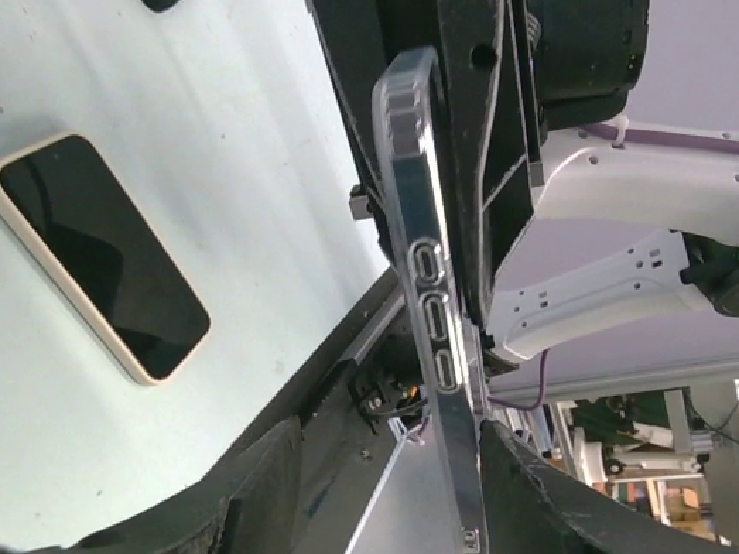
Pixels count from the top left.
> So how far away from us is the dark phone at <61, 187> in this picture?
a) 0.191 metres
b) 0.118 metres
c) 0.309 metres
c
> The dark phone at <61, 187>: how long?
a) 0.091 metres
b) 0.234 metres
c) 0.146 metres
c
